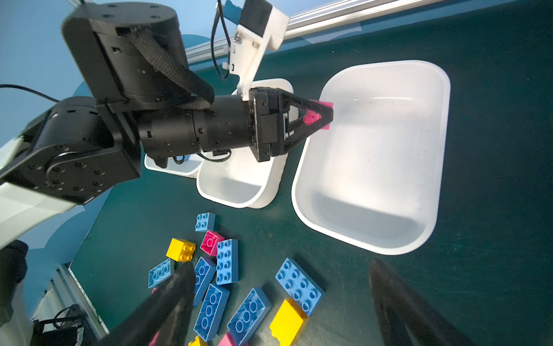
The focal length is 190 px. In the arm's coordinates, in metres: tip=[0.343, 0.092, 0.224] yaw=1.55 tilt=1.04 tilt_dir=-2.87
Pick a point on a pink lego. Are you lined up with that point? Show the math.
Pink lego: pixel (312, 117)
Spot straight below the gripper: (345, 272)
Offset right in the picture ≈ 0.007 m (as if seen from straight overhead; perspective puts the point's pixel left of the landing spot)
Offset up in the picture ≈ 0.151 m
Picture right, in the arm's axes = (cos(yaw), sin(yaw)) = (cos(1.55), sin(1.55)) = (0.021, 1.000)
Picture up, in the arm's axes = (-sin(yaw), cos(yaw)) = (-1.000, 0.021)
Move = offset right × picture right + offset up × picture up = 0.007 × (0.021, 1.000) + 0.151 × (-1.000, 0.021) = (-0.151, 0.010) m
New position = tip + move = (0.343, 0.092) + (-0.151, 0.010) = (0.192, 0.102) m
Length of the move = √((-0.151)² + 0.010²) = 0.151 m
Lined up (within 0.02 m)? 0.151 ≥ 0.02, so no
